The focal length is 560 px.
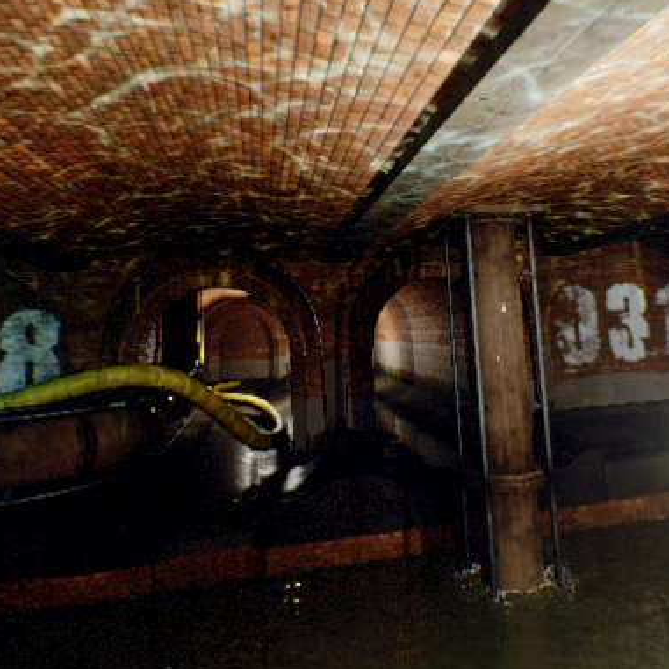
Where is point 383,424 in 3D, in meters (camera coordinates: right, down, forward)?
(1.66, 2.73, 18.53)

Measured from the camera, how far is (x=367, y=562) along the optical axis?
10.6 meters

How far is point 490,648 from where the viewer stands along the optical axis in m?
9.34

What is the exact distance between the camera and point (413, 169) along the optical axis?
15.5 ft

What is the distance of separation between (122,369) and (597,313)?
10.9 meters

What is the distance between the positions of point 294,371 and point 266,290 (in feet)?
6.21

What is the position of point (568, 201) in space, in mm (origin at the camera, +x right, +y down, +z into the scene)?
(3706, -2132, 8386)

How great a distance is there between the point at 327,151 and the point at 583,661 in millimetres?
11033

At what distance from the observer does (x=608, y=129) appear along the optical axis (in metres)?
5.10

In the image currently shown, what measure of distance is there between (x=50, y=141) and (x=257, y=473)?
9.68 m

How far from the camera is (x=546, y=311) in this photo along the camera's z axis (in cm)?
1312

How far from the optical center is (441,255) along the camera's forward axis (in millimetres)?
12963

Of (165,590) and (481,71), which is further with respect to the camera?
(165,590)

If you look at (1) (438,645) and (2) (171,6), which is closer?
(2) (171,6)

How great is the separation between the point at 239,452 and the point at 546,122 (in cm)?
1314

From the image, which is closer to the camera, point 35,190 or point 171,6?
point 171,6

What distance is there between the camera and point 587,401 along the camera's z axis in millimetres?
13577

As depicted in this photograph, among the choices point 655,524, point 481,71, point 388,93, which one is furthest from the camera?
point 655,524

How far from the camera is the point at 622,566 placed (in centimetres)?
1129

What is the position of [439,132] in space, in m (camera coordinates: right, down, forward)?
(0.76, -1.45, 3.79)

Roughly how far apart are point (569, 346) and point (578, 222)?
480cm

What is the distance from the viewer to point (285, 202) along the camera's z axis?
7395mm

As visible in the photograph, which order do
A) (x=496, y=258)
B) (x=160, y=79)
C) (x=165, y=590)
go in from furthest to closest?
1. (x=165, y=590)
2. (x=496, y=258)
3. (x=160, y=79)
